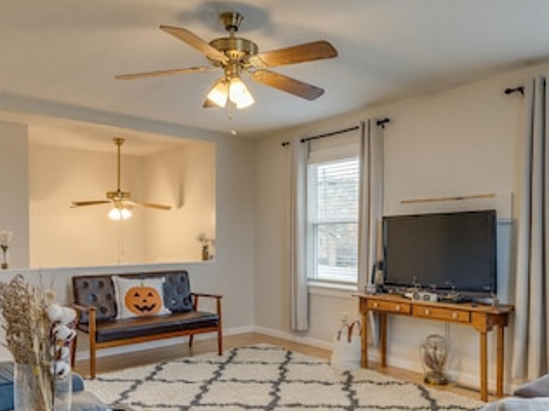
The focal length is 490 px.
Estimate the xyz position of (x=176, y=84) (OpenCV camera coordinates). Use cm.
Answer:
(-78, -95, 407)

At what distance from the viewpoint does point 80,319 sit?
4.38 m

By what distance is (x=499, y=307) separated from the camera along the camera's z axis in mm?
3456

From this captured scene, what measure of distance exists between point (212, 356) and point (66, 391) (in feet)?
11.9

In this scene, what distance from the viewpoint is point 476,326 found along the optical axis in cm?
342

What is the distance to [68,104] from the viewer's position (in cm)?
478

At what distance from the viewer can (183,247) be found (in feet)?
21.3

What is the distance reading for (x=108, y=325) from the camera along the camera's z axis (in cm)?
427

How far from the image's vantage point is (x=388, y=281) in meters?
4.28

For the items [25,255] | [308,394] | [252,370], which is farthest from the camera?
[25,255]

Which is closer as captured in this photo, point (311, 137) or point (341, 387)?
point (341, 387)

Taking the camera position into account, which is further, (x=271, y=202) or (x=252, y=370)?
(x=271, y=202)

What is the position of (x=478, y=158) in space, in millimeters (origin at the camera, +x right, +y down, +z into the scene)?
(1641, -363, 3933)

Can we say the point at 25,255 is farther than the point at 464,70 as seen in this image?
Yes

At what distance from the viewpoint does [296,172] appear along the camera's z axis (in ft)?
17.8

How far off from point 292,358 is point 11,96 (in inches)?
135

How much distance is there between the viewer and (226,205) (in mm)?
5946

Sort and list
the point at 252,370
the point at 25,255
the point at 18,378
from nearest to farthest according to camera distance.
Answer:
the point at 18,378 < the point at 252,370 < the point at 25,255

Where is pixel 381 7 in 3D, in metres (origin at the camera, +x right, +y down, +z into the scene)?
(0.59, -1.06, 2.76)

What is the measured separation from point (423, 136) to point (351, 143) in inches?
33.6

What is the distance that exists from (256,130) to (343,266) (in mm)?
1896

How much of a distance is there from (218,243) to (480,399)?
11.1 ft

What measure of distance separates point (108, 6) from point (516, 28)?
2.35 meters
